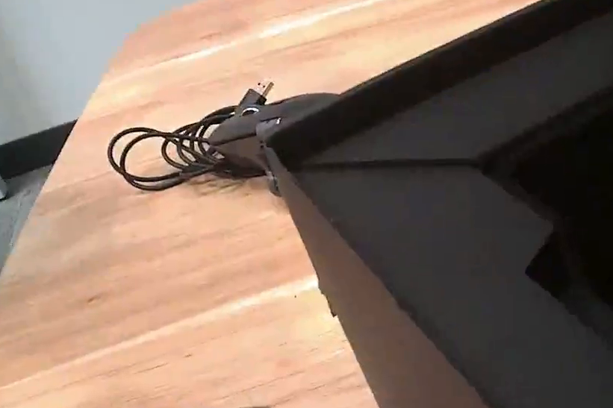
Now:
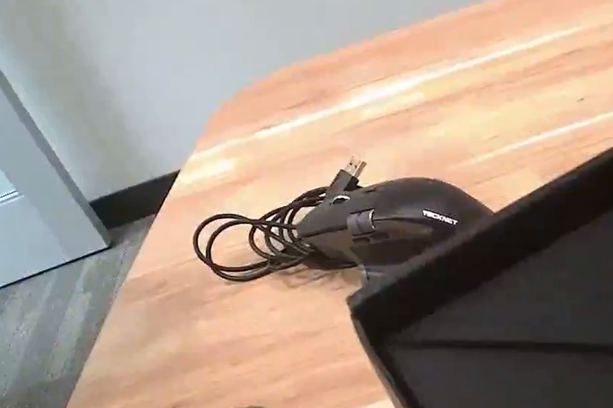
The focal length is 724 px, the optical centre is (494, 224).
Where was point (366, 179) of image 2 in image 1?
[274, 95]
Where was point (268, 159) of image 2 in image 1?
[177, 85]
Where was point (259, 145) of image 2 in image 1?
[168, 73]
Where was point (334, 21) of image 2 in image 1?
out of view
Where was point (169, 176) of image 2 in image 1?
[67, 122]
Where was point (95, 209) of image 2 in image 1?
out of view
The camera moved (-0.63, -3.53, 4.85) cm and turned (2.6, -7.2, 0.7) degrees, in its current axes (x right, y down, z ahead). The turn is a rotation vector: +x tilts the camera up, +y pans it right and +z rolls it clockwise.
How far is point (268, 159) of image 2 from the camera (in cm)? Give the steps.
In image 1: (177, 85)
Lens distortion: too large to triangulate
Depth ~ 59.6 cm
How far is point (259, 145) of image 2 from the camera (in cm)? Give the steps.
In image 1: (168, 73)
Lens distortion: too large to triangulate
Depth ~ 61.9 cm
